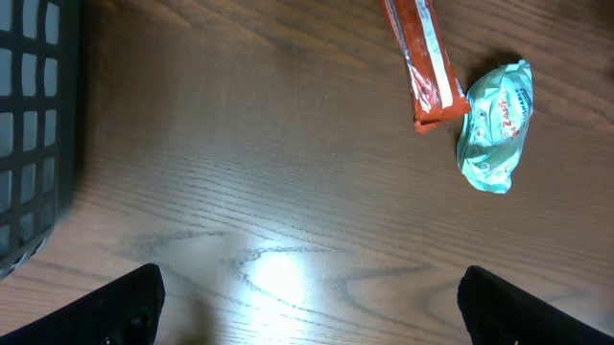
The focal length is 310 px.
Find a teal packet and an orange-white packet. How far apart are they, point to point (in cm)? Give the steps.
Teal packet: at (495, 126), depth ~ 27.5 cm
Orange-white packet: at (439, 101), depth ~ 27.3 cm
Gap in the image plane ~ 5.5 cm
Depth gap = 27.5 - 27.3 = 0.2 cm
Straight-line distance = sqrt(gap in the image plane**2 + depth gap**2) = sqrt(5.5**2 + 0.2**2) = 5.5 cm
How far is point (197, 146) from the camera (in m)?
0.293
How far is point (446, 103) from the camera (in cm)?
27.2
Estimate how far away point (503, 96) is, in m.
0.266
